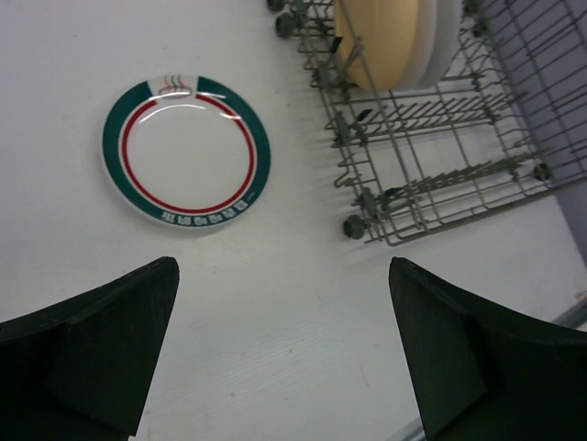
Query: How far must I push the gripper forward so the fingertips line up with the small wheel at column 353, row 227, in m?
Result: Approx. 0.226m.
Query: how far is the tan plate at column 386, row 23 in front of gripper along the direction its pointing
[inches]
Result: Approx. 14.0in.
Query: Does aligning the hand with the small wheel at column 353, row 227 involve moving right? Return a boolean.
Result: True
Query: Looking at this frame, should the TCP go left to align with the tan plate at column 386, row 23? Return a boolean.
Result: False
